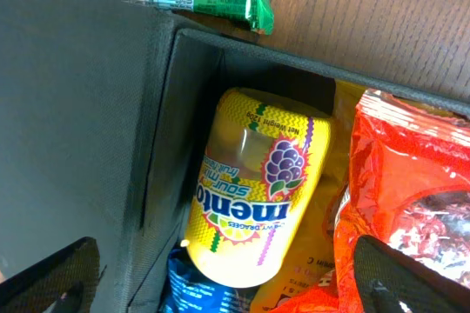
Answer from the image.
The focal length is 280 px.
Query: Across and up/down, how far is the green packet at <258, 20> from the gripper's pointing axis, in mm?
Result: It's 17 mm right and 74 mm up in the gripper's frame.
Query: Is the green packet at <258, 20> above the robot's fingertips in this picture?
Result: Yes.
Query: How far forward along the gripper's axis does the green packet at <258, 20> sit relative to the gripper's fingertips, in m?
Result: Something like 0.081 m.
